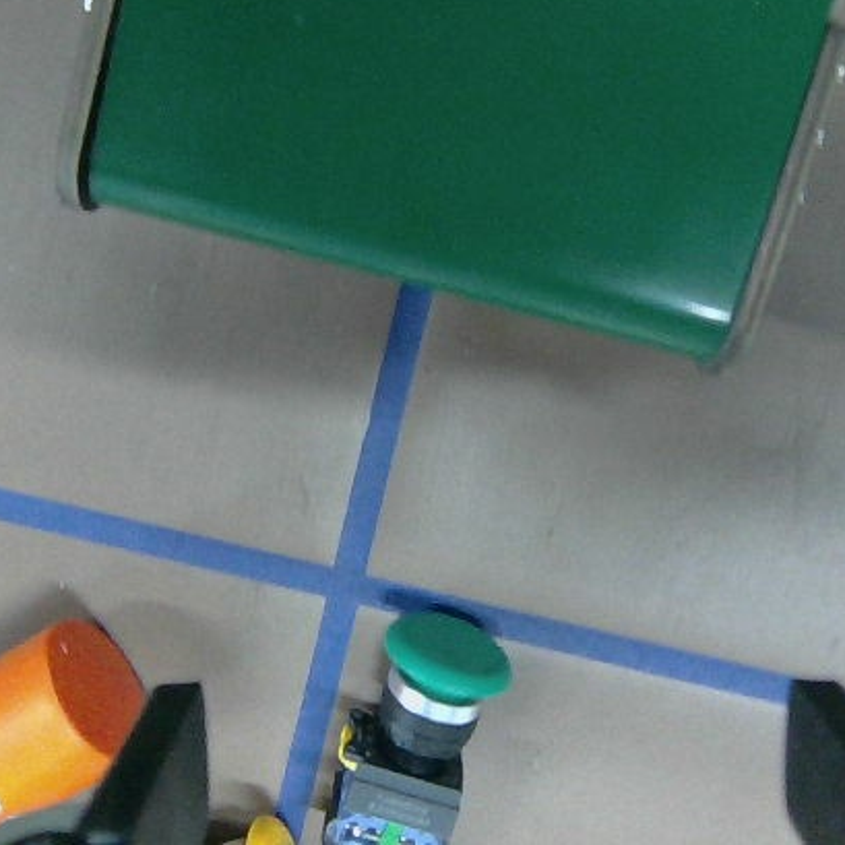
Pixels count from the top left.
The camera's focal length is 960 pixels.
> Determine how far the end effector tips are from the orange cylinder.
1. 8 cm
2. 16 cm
2
